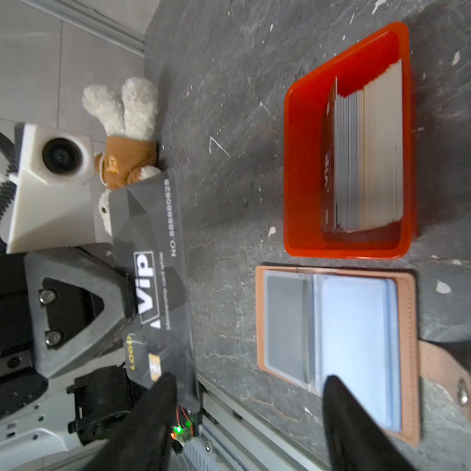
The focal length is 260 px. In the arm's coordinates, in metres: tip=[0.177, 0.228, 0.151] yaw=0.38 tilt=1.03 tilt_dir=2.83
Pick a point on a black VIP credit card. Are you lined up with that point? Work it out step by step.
Black VIP credit card: at (145, 213)
Spot straight below the gripper: (405, 330)
Error right in the picture ≈ -0.033 m
Error up in the picture ≈ 0.061 m
Picture right, in the arm's axes = (cos(yaw), sin(yaw)) = (cos(0.38), sin(0.38)) = (0.929, 0.371)
Picture up, in the arm's axes = (-sin(yaw), cos(yaw)) = (-0.371, 0.929)
Move = error right × picture right + error up × picture up = -0.033 × (0.929, 0.371) + 0.061 × (-0.371, 0.929) = (-0.053, 0.044) m
Goal = tip + move = (0.177, 0.228) + (-0.053, 0.044) = (0.124, 0.272) m
Length of the move = √((-0.053)² + 0.044²) = 0.069 m
Lined up (within 0.02 m)? 0.069 ≥ 0.02, so no
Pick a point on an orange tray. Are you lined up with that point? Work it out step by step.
Orange tray: at (367, 59)
Spot straight below the gripper: (405, 330)
Error right in the picture ≈ 0.001 m
Error up in the picture ≈ 0.167 m
Picture right, in the arm's axes = (cos(yaw), sin(yaw)) = (cos(0.38), sin(0.38)) = (0.929, 0.371)
Picture up, in the arm's axes = (-sin(yaw), cos(yaw)) = (-0.371, 0.929)
Move = error right × picture right + error up × picture up = 0.001 × (0.929, 0.371) + 0.167 × (-0.371, 0.929) = (-0.061, 0.156) m
Goal = tip + move = (0.177, 0.228) + (-0.061, 0.156) = (0.116, 0.384) m
Length of the move = √((-0.061)² + 0.156²) = 0.168 m
Lined up (within 0.02 m)? 0.168 ≥ 0.02, so no
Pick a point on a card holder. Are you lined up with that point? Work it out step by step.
Card holder: at (291, 358)
Spot straight below the gripper: (405, 330)
Error right in the picture ≈ -0.101 m
Error up in the picture ≈ -0.039 m
Picture right, in the arm's axes = (cos(yaw), sin(yaw)) = (cos(0.38), sin(0.38)) = (0.929, 0.371)
Picture up, in the arm's axes = (-sin(yaw), cos(yaw)) = (-0.371, 0.929)
Move = error right × picture right + error up × picture up = -0.101 × (0.929, 0.371) + (-0.039) × (-0.371, 0.929) = (-0.079, -0.074) m
Goal = tip + move = (0.177, 0.228) + (-0.079, -0.074) = (0.098, 0.154) m
Length of the move = √((-0.079)² + (-0.074)²) = 0.108 m
Lined up (within 0.02 m)? 0.108 ≥ 0.02, so no
